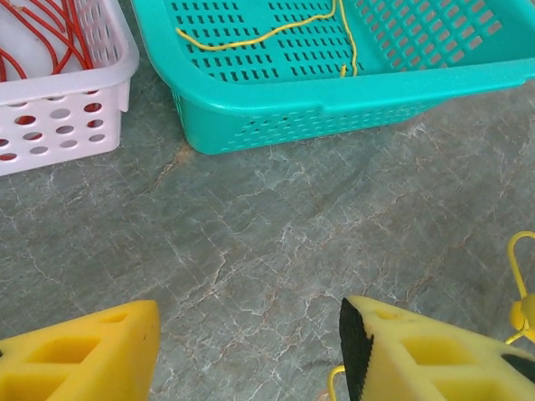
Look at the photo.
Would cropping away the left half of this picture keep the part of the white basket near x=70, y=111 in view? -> no
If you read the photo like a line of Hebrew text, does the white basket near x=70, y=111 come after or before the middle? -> after
